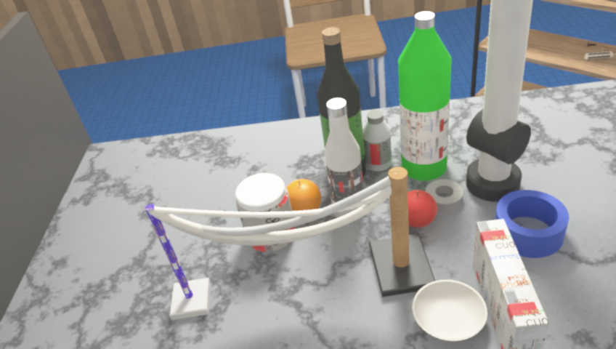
Input: What is the depth value of the box located at (508, 289)?
Options: 0.689 m | 1.489 m
Output: 0.689 m
Input: Say the depth of the bowl located at (450, 310).
Options: 0.428 m | 0.786 m
Output: 0.786 m
Input: Quick one: depth of the bottle located at (424, 101)?
Options: 0.200 m | 0.902 m | 0.425 m | 0.094 m
Output: 0.902 m
Input: Distance of point (477, 283) from the lens?
Options: 0.126 m | 0.819 m | 0.236 m | 0.439 m
Output: 0.819 m
Input: i need the depth for point (402, 300)
Options: 0.814 m | 0.109 m | 0.417 m | 0.213 m
Output: 0.814 m
